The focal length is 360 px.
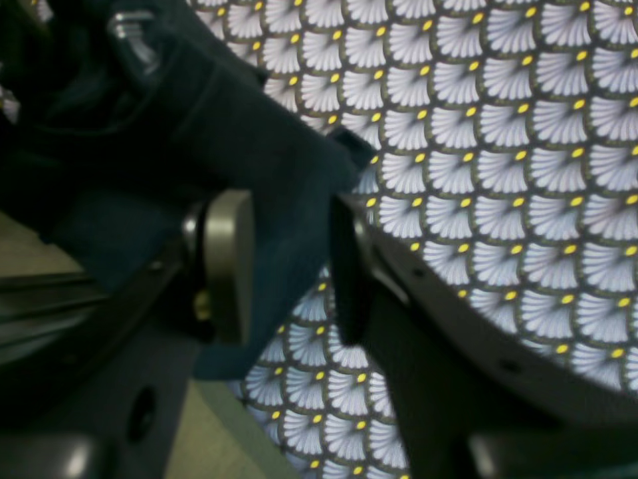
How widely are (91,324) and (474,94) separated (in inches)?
9.11

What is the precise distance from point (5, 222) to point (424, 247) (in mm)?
1350

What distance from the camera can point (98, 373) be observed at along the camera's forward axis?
53mm

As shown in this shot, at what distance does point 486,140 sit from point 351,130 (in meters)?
0.08

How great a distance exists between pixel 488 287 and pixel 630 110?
122 millimetres

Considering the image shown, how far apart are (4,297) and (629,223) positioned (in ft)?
1.42

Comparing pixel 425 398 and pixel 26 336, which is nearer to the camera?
pixel 425 398

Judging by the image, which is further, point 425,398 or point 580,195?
point 580,195

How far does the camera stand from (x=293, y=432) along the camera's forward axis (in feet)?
0.78

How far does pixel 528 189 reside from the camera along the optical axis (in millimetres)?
220

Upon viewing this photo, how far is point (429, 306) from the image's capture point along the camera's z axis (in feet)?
0.23

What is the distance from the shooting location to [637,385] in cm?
21.7

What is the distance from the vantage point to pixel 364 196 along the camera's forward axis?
23.4 cm

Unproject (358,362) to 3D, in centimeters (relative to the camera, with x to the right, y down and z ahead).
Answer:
(2.5, 7.9, 23.6)

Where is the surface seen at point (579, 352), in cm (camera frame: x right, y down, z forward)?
(14.7, 6.5, 21.9)

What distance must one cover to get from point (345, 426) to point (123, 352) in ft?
0.69

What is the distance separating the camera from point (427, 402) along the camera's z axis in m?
0.07

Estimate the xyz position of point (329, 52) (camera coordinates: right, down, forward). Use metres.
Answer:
(0.006, -0.120, 0.236)

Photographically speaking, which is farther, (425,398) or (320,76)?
(320,76)

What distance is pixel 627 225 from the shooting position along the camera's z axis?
0.21 meters

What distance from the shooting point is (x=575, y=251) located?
0.22 m
